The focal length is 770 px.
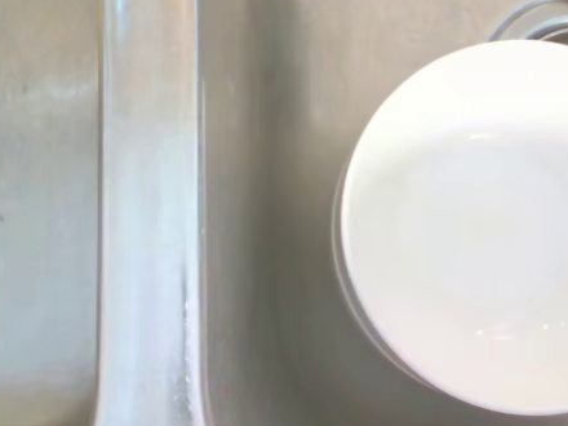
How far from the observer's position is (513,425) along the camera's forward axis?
0.42 meters

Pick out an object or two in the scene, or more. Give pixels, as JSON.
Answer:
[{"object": "white bowl", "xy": [526, 227]}]

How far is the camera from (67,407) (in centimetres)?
43.4

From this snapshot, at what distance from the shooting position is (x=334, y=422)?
16.42 inches

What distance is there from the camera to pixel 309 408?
0.41 metres

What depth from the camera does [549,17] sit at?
41.8cm

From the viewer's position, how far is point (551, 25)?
41.8 cm
